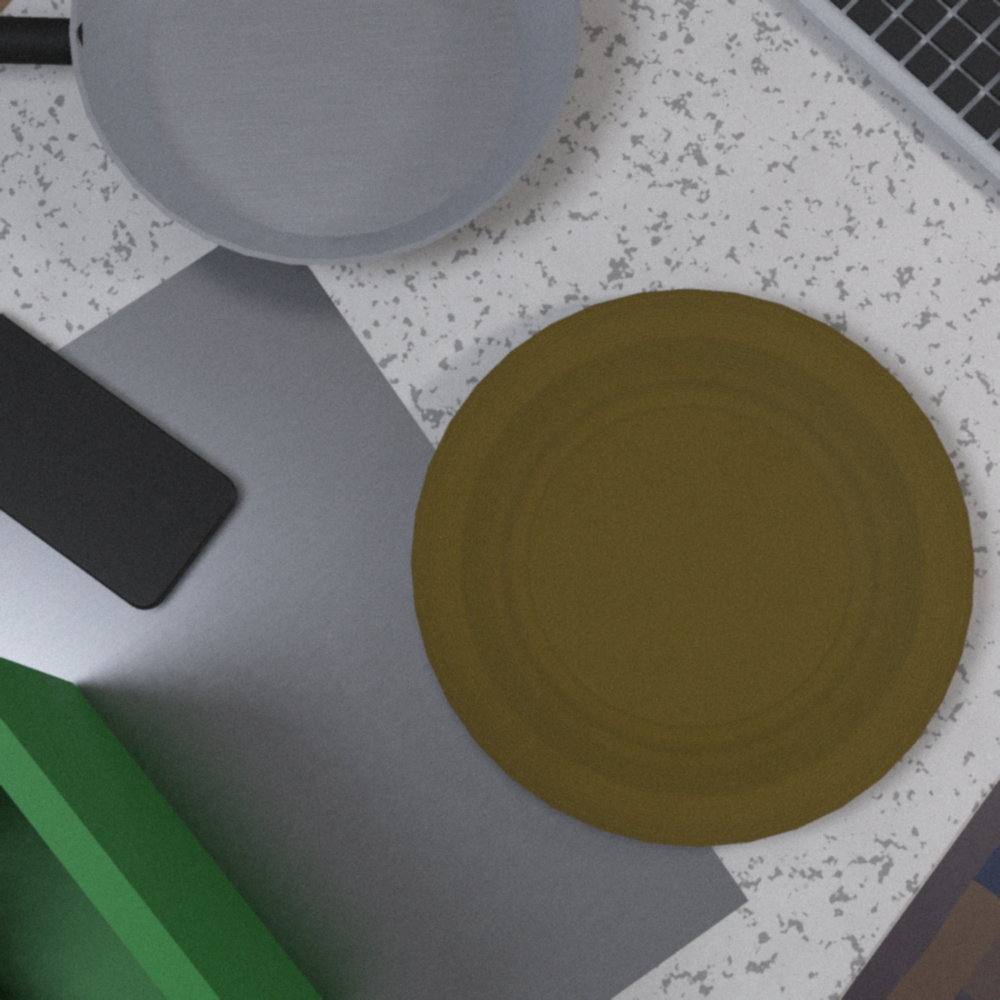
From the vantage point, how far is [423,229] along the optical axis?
0.888 meters

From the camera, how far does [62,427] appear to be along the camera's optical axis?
0.894 metres

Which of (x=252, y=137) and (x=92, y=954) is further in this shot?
(x=252, y=137)

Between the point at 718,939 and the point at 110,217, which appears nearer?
the point at 718,939

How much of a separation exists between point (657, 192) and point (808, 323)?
0.328 feet

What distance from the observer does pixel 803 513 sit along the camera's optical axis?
35.09 inches

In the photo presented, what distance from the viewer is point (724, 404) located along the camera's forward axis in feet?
2.950

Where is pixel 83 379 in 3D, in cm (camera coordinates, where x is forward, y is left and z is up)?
(89.8, 19.7, 5.7)

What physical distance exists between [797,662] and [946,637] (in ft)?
0.224

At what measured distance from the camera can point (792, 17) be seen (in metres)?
0.939

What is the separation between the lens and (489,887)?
865 mm

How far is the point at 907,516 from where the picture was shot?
88.3cm

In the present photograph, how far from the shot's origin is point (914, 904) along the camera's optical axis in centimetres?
171.2

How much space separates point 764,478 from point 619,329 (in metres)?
0.098

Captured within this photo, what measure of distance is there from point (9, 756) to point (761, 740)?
0.359m

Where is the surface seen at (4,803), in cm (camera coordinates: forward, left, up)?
(86.9, 22.6, -13.9)
